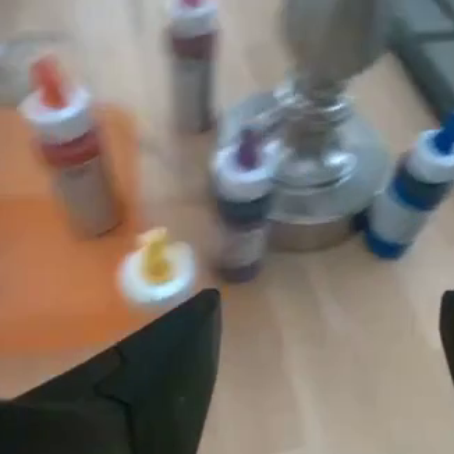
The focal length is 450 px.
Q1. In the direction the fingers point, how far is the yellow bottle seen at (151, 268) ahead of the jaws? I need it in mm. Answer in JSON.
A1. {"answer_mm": 66}

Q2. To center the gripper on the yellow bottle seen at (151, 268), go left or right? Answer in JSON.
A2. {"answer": "left"}

